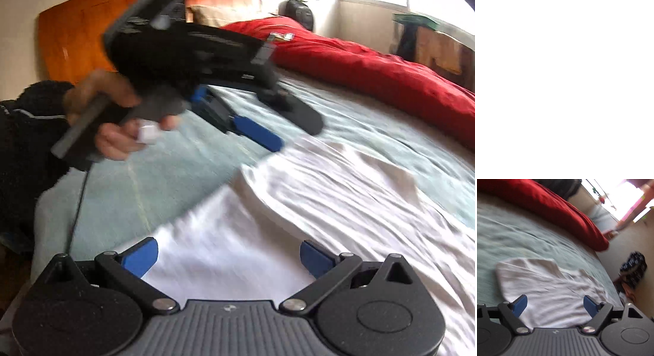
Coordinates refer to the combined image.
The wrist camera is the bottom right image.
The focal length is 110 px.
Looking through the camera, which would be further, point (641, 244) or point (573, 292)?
point (641, 244)

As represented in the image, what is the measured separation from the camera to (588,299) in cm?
12.6

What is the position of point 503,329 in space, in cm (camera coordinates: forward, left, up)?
(5.6, 3.8, -3.9)

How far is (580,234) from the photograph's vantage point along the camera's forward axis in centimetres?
74.7

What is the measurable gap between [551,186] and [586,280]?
1497mm

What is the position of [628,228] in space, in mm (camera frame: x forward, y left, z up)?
(1758, -1167, 699)

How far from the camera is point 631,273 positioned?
126.5 cm

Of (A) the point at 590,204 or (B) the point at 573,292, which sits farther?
(A) the point at 590,204

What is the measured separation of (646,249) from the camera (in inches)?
57.25

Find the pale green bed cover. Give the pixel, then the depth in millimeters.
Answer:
(480, 231), 196 millimeters

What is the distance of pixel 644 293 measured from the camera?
1.296 m

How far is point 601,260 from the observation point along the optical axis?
204.0 centimetres

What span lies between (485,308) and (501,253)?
6.55 inches

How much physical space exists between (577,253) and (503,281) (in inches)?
17.04

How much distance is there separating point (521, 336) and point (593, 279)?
44.1cm

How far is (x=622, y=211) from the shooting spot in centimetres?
208.0

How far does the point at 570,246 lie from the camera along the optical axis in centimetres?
53.8

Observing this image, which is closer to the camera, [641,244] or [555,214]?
[555,214]
